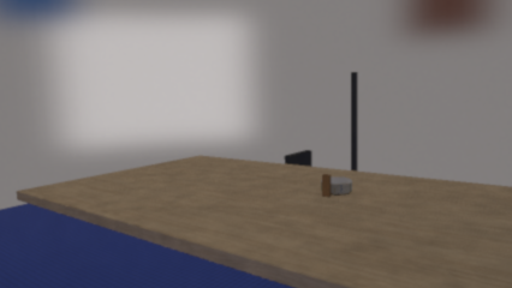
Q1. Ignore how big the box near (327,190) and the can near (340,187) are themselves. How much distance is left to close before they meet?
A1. 0.010 metres

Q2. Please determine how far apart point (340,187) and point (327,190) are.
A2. 0.039 metres

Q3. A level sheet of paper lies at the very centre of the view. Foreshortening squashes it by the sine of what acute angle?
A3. 7 degrees

